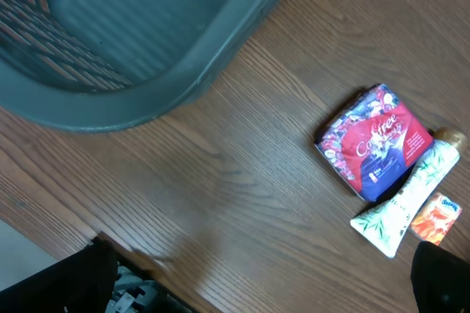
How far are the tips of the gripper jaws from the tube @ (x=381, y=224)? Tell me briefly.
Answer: Estimated at 36.5 cm.
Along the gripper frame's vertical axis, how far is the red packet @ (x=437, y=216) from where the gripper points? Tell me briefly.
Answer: It's 19.2 cm down.
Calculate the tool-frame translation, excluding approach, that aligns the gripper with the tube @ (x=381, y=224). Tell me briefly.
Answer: Go 17.6 cm right and 19.5 cm down.
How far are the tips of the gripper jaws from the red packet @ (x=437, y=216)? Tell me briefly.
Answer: Estimated at 42.3 cm.
